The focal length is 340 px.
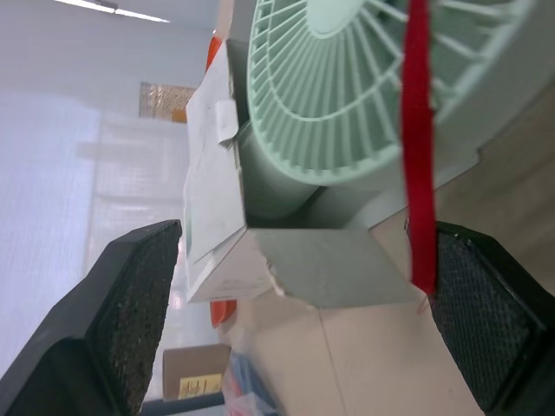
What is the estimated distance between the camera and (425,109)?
0.076 m

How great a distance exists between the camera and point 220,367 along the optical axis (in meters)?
0.524

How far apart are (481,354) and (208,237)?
7.31 inches

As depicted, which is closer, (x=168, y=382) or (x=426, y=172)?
(x=426, y=172)

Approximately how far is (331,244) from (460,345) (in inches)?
4.48

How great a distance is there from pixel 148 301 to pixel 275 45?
0.414 ft

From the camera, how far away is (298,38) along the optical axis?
141 millimetres

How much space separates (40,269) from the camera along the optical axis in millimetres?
731

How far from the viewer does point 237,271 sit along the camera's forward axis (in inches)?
10.34

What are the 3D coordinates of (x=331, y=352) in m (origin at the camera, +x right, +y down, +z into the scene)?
(0.043, 0.116, 0.274)

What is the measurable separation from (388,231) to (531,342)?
0.486ft

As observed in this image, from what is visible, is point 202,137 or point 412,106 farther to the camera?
point 202,137

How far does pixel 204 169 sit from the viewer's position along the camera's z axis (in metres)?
0.247

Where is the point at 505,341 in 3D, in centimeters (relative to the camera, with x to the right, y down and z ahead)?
(4.2, 2.5, 6.3)

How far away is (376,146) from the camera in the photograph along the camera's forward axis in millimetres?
94

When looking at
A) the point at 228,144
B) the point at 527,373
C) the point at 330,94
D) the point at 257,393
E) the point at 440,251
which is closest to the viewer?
the point at 527,373

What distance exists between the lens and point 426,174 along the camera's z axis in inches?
3.18
